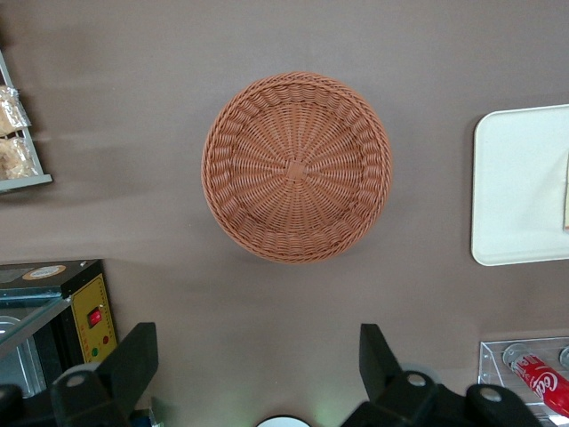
Before I pick it up, is the wicker basket located at <297, 164> wider than 29 in? (yes/no)
no

Find the depth of the wicker basket located at <297, 164>.
about 22.5 in

